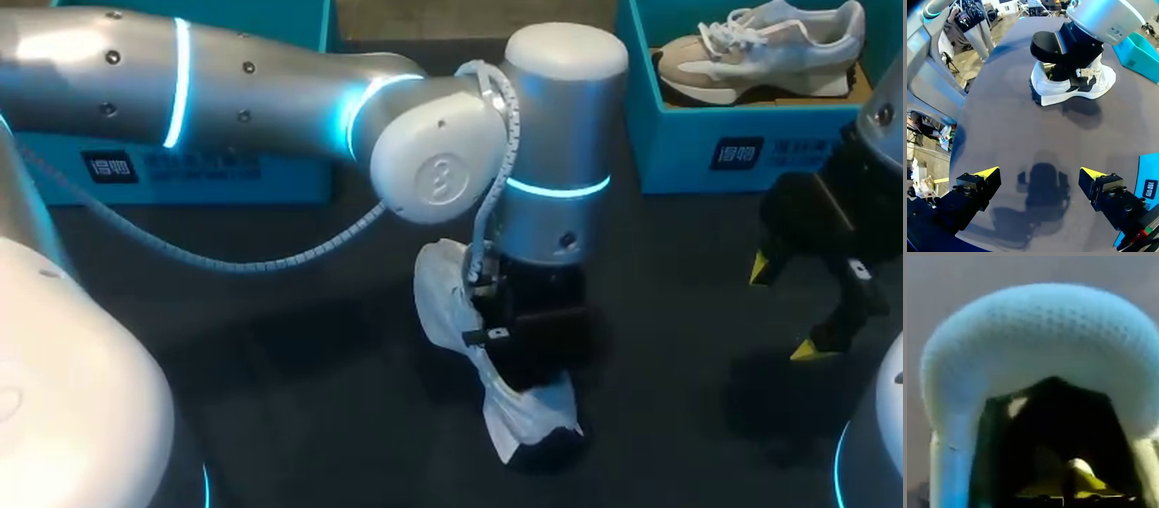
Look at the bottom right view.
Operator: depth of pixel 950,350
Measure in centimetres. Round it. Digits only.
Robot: 5
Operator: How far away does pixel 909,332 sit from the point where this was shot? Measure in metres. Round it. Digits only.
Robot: 0.16
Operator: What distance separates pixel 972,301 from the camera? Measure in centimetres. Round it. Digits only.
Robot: 17
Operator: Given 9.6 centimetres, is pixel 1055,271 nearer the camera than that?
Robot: No
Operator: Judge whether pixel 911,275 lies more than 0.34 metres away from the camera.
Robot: No
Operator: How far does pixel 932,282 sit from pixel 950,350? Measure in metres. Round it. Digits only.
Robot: 0.15
